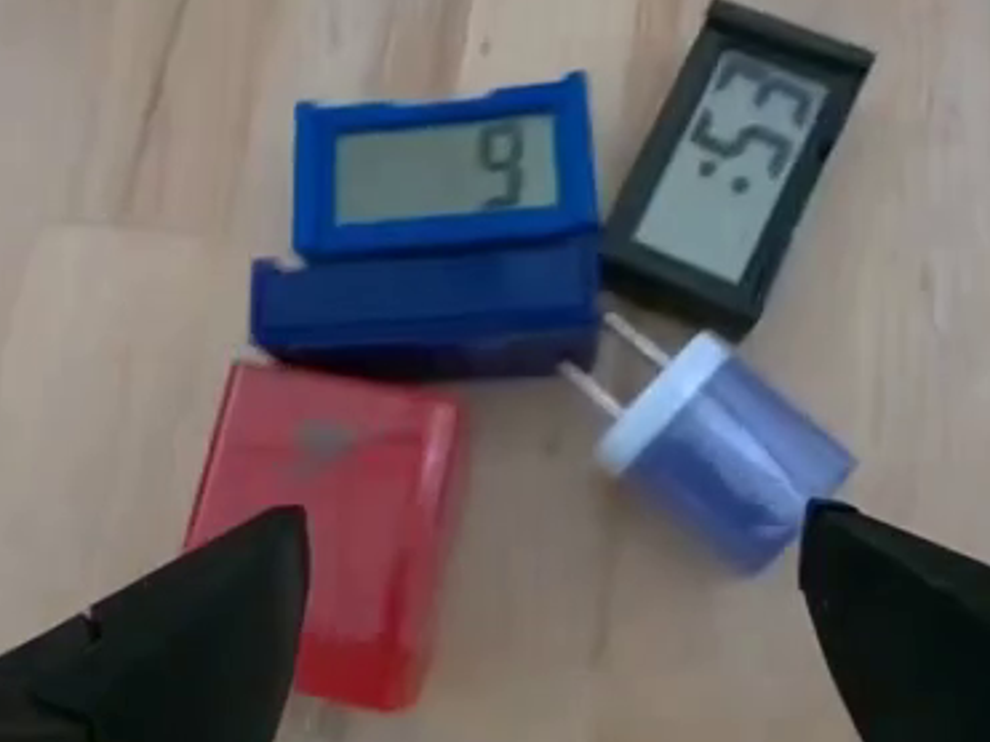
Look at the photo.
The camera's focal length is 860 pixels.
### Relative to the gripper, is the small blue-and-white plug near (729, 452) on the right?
Yep

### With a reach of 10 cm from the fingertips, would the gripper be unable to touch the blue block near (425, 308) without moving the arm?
Nope

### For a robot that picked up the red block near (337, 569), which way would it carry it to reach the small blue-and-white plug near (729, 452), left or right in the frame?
right

